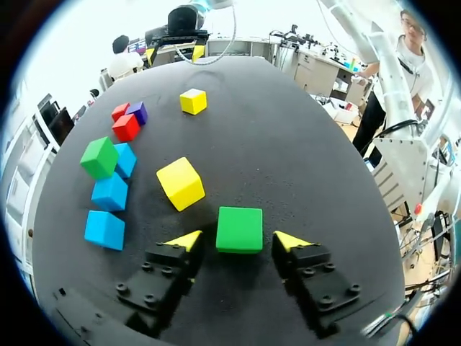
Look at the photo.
Query: Estimate the green cube near (x=239, y=236)'s real width, not how big it looks in the image.
Result: roughly 30 millimetres
Query: Can you tell me which is farther away, the green cube near (x=239, y=236) or the yellow cube near (x=180, y=180)?
Result: The yellow cube, I'd say.
Query: distance from the yellow cube near (x=180, y=180) to the blue cube near (x=111, y=190)?
Result: That's roughly 76 millimetres.
Query: Let me know the depth of the blue cube near (x=111, y=190).
Result: It's about 106 millimetres away.
